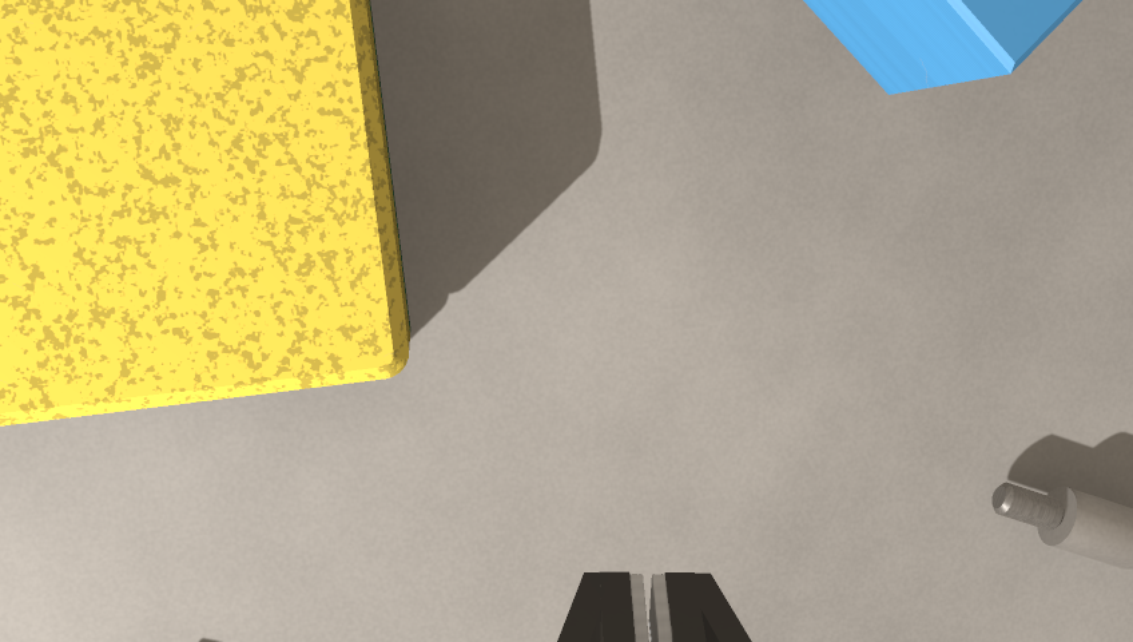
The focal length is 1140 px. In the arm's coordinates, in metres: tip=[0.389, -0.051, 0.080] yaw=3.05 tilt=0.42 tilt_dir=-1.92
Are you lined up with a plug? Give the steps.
Plug: at (1072, 522)
Going straight down, the gripper lands at: (570, 454)
Offset right in the image ≈ 0.081 m
Offset up in the image ≈ -0.011 m
Image right, in the arm's axes = (cos(yaw), sin(yaw)) = (cos(3.05), sin(3.05)) = (-0.996, 0.091)
Image up, in the arm's axes = (-sin(yaw), cos(yaw)) = (-0.091, -0.996)
Move = offset right · image right + offset up · image up = 0.081 · (-0.996, 0.091) + (-0.011) · (-0.091, -0.996) = (-0.080, 0.018) m
New position = tip + move = (0.389, -0.051) + (-0.080, 0.018) = (0.309, -0.033) m
Distance to move = √((-0.080)² + 0.018²) = 0.082 m
Lined up (within 0.02 m)? 0.082 ≥ 0.02, so no
